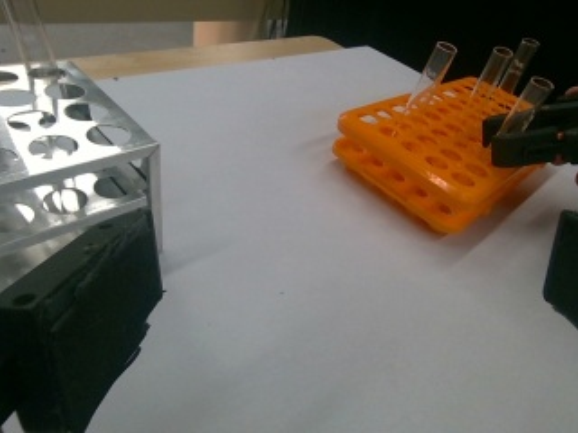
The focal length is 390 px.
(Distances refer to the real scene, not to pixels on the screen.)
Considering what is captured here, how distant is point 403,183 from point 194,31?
222.5cm

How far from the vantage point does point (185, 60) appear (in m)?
0.497

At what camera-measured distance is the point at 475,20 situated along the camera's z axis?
100.9cm

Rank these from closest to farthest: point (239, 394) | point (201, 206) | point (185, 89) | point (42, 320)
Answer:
point (42, 320)
point (239, 394)
point (201, 206)
point (185, 89)

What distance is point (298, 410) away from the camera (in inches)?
7.10

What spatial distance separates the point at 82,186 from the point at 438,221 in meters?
0.223

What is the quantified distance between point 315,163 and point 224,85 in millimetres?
151

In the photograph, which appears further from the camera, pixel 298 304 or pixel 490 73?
pixel 490 73

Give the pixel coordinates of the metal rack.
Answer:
(38,152)

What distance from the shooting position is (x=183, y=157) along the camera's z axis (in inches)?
12.22

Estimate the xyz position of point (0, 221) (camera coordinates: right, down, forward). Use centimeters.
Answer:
(-12.6, 0.2, 17.8)

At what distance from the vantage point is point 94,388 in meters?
0.069

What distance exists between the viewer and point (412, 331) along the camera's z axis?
0.223 m

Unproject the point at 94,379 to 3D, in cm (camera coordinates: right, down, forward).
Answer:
(-3.3, 2.8, 6.9)

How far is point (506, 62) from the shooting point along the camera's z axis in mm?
291

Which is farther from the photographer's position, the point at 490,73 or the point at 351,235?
the point at 490,73

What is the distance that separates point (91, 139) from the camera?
183 mm

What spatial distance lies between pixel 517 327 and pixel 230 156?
241 millimetres
